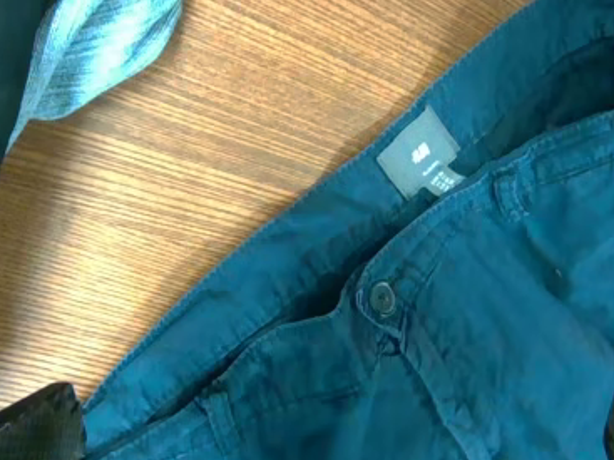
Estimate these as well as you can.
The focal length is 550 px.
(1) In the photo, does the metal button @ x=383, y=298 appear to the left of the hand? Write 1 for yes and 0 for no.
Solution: 0
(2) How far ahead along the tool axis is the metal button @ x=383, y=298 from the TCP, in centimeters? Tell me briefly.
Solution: The metal button @ x=383, y=298: 12.7 cm.
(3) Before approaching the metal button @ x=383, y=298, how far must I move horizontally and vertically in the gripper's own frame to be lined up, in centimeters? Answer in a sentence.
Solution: It's 1.6 cm to the right and 6.3 cm down.
